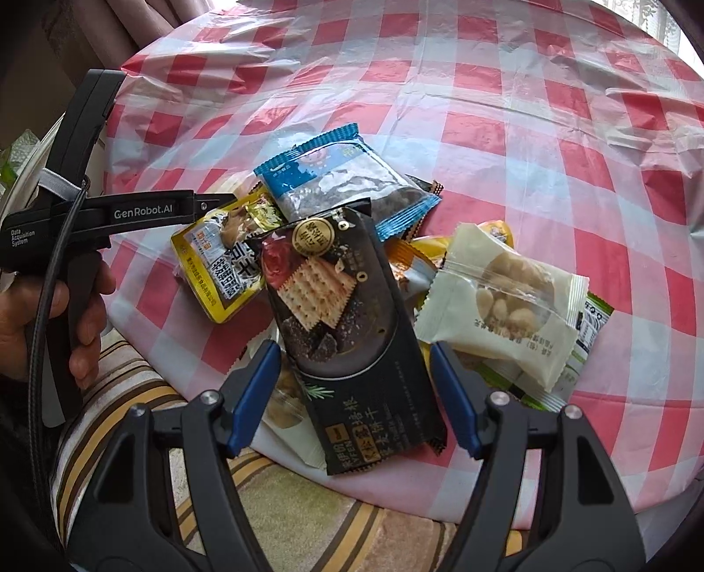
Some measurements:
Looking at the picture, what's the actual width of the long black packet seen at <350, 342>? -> Somewhere near 0.053 metres.
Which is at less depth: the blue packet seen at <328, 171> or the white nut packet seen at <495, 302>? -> I'd say the white nut packet.
